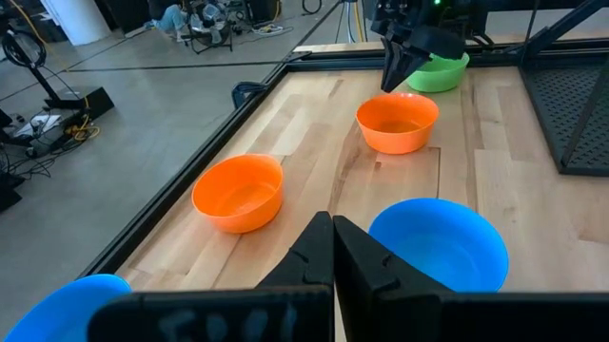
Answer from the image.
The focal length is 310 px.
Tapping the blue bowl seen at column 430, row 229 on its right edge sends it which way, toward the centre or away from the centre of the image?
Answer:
Toward the centre
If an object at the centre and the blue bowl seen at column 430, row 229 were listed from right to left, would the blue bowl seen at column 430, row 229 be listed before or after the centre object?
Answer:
Before
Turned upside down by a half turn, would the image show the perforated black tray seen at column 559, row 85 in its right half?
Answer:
No
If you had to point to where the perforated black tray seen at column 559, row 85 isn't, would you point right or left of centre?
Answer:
Left
